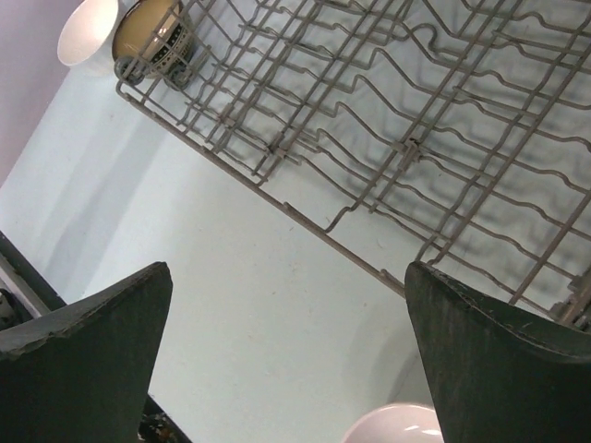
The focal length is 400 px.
(1) To push the white bowl at pixel (400,424) off the farther of the photo's left and right edges, which side of it do I poke, left or right?
Solution: right
(2) Suppose the dish rack at pixel (449,128) gets bumped leftward in the photo. Does that move it toward the centre?
Solution: yes
